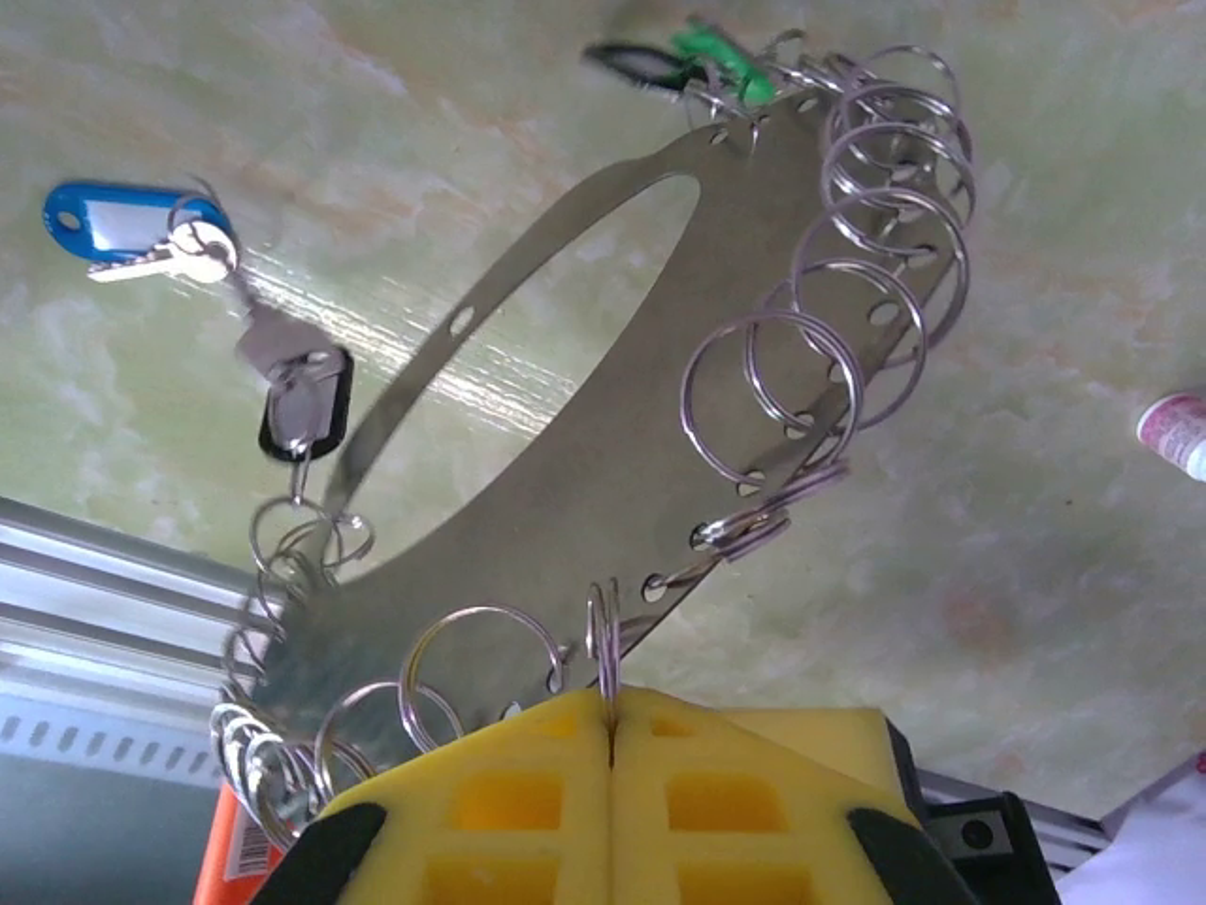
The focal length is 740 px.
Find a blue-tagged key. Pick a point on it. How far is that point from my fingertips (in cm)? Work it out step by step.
Where the fingertips would meet: pixel (611, 683), depth ≈ 9.5 cm
Blue-tagged key: pixel (102, 221), depth ≈ 21.3 cm
Ahead = object depth − fingertip depth = 21.3 − 9.5 = 11.8 cm
Right of the fingertips ≈ -14.7 cm
Down from the fingertips ≈ -9.7 cm
Distance = √(ahead² + right² + down²) = √(11.8² + (-14.7)² + (-9.7)²) = 21.2 cm
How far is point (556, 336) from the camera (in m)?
0.264
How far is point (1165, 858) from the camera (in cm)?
59.5
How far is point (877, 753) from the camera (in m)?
0.109
